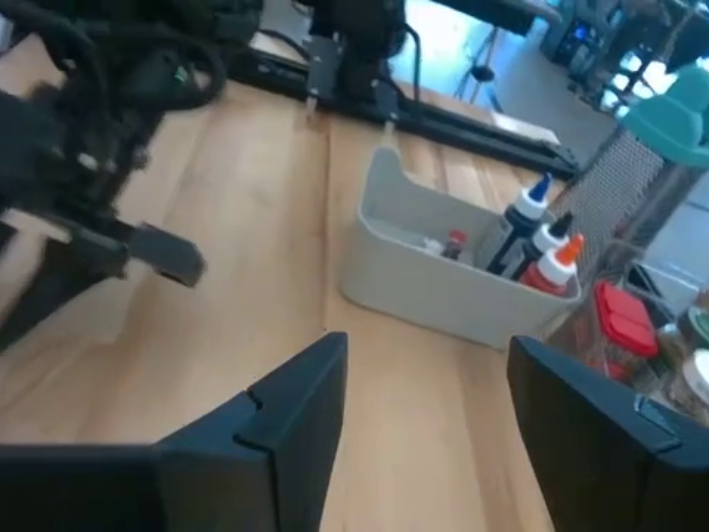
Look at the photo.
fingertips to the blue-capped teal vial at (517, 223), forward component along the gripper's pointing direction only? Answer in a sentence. Moving straight along its axis, the tool tip reaches the level of the blue-capped teal vial at (517, 223) after 34.0 cm.
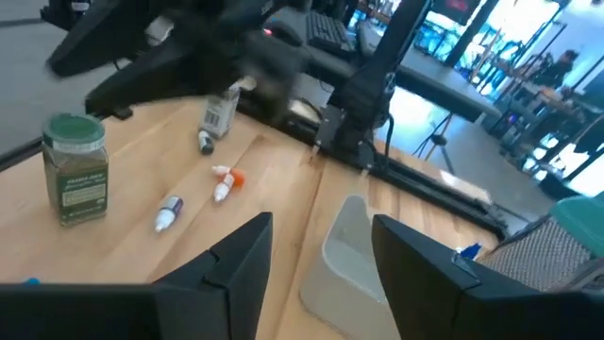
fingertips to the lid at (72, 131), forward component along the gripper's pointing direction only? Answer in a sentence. Moving straight along its axis, the tool tip reaches the level of the lid at (72, 131) after 15.8 cm.
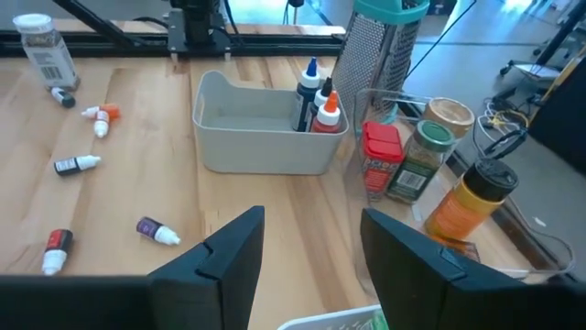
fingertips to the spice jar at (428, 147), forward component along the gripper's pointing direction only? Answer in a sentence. Moving straight along its axis, the tool tip reaches the level of the spice jar at (428, 147) after 23.2 cm.
